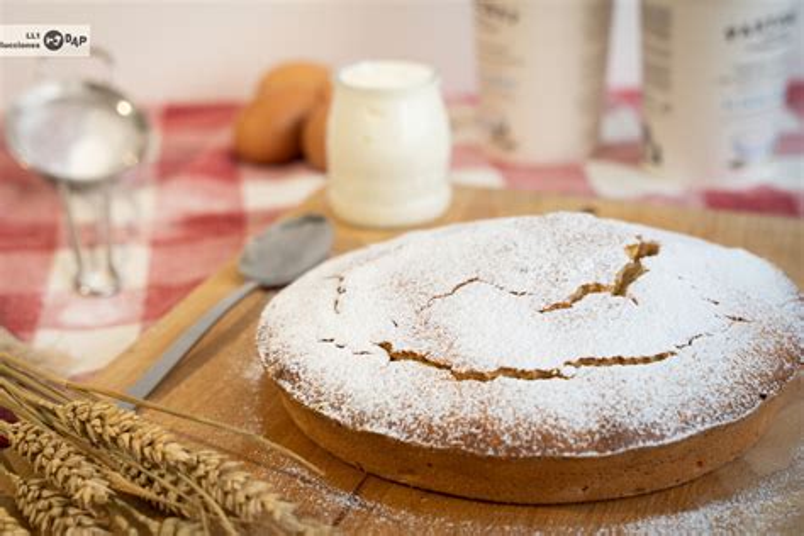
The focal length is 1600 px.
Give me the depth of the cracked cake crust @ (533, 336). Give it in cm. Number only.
61.4
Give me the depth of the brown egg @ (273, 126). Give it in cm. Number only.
96.0
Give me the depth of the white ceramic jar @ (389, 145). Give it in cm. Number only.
80.6
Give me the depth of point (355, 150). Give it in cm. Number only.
81.1
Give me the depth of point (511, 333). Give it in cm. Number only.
61.6
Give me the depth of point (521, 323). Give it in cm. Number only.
62.0
